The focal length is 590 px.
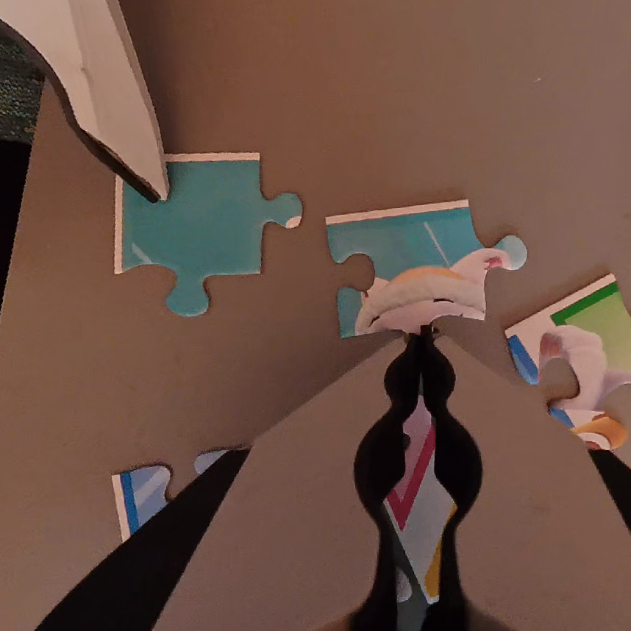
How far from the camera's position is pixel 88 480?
6.47 inches

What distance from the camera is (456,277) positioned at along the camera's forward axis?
156 millimetres

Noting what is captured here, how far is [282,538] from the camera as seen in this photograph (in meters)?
0.077

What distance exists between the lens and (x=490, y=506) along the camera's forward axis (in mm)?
78

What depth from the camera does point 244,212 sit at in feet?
0.560

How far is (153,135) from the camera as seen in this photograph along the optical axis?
0.159 metres
